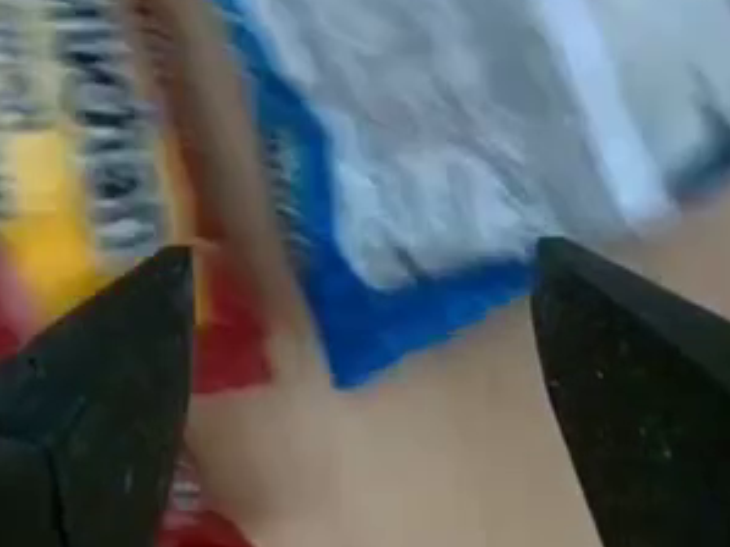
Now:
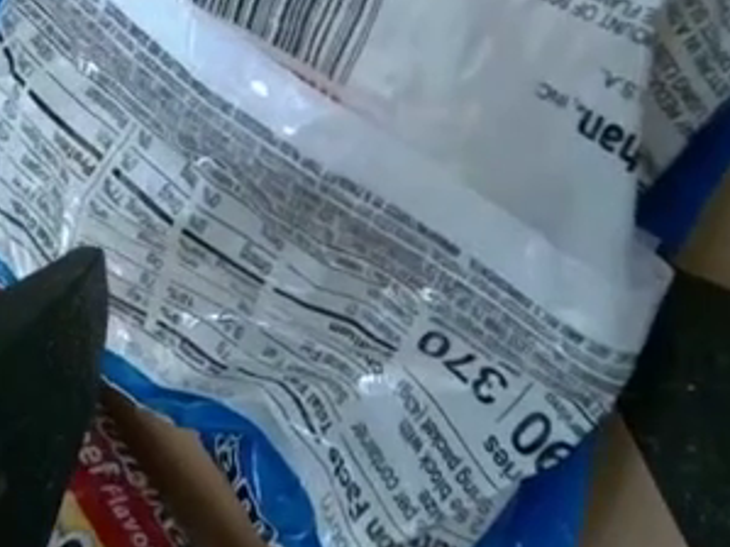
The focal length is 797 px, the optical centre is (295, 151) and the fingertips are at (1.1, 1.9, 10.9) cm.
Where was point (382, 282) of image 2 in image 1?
[503, 103]
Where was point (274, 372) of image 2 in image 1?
[367, 106]
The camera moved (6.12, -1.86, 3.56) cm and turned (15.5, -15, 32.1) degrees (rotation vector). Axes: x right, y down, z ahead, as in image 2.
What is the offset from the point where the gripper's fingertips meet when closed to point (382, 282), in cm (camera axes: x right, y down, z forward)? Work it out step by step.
Same point in image 1: (503, 103)
Lens distortion: small
Corrected for the turn = (503, 103) rotated by (-15.5, 15, -32.1) degrees = (734, 139)
Disparity in x = 734 - 382 = 352 px
Pixels from centre = 734 - 295 = 439 px
Depth = (focal length · move right - pixels from centre · move ahead) / disparity = (797 · 6.12 - 439 · 3.56) / 352 = (4877.64 - 1562.84) / 352 = 3314.8 / 352 = 9.4 cm
Right of the camera = (x - centre x) · depth / focal length = (382 - 295) · 9.4 / 797 = 1.0 cm
Down from the camera = (y - centre y) · depth / focal length = (282 - 151) · 9.4 / 797 = 1.5 cm
From the fingertips = (right, down, depth) - fingertips = (1.0, 1.5, 9.4) - (1.1, 1.9, 10.9) = (-0.1, -0.4, -1.5) cm
Between the fingers? yes
